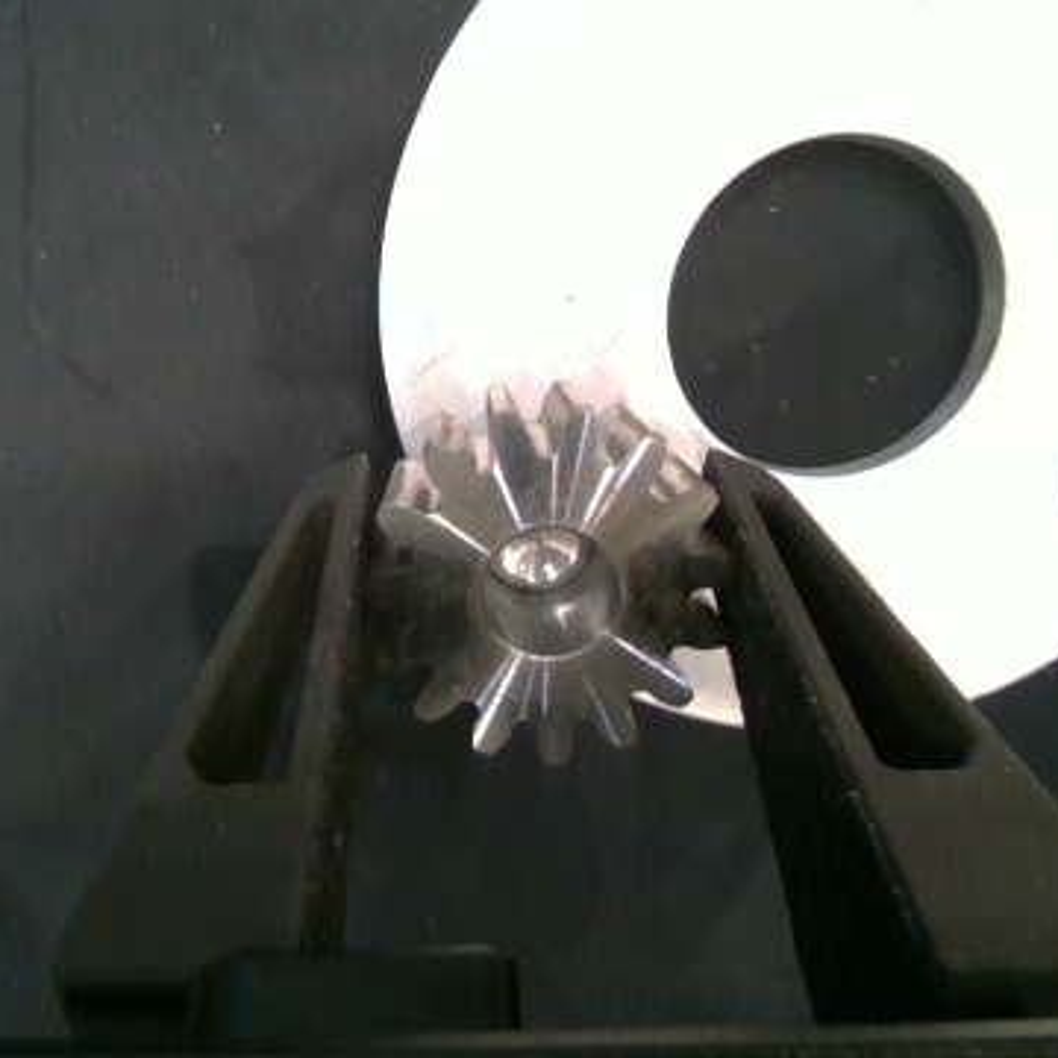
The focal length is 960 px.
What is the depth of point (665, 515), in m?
0.107
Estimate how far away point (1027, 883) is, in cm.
6.6
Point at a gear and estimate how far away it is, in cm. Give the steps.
Location: (548, 509)
Endpoints: (530, 420), (587, 718)
Apparent size = sqrt((587 - 530)^2 + (718 - 420)^2) = 303 px
Physical size: about 3.5 cm
Distance = focal length * physical size / apparent size = 960 * 3.5 / 303 = 11.1 cm
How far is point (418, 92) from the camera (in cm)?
14.5
